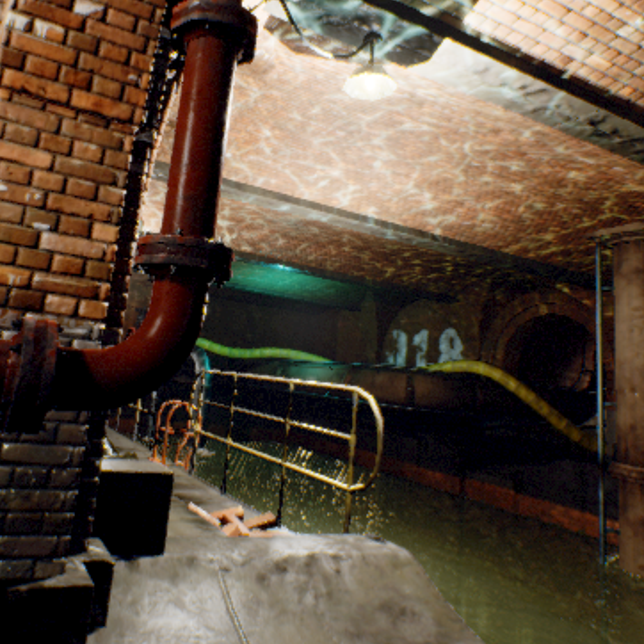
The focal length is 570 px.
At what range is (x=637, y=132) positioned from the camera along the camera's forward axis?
6.43 meters

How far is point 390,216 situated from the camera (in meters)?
10.7

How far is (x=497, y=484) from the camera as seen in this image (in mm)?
15858

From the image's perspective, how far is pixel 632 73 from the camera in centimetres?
567

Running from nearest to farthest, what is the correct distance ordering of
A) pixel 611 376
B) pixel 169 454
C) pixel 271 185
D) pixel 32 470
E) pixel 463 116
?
pixel 32 470 → pixel 463 116 → pixel 271 185 → pixel 611 376 → pixel 169 454

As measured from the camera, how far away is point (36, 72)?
237 cm

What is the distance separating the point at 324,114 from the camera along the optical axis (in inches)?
289

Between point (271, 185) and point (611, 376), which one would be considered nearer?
point (271, 185)

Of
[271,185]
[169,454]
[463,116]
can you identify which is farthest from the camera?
[169,454]

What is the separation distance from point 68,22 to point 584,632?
1506cm

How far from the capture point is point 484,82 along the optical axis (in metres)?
5.50

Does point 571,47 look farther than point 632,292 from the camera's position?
No

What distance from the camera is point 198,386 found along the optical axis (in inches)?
747

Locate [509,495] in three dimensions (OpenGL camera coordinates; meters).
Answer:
(4.48, -4.17, -15.63)

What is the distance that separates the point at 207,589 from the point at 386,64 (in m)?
4.88

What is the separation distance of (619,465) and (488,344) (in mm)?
8147

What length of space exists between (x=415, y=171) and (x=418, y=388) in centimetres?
871

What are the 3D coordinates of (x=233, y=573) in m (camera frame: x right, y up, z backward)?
(-0.52, -1.39, -3.35)

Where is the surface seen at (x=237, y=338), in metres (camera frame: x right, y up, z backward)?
(-3.91, -0.65, -25.38)

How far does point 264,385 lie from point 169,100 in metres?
19.4

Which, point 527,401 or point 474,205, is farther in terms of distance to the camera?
point 527,401

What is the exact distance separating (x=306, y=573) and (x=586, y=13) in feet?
15.9

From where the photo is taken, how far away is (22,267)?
2374 mm
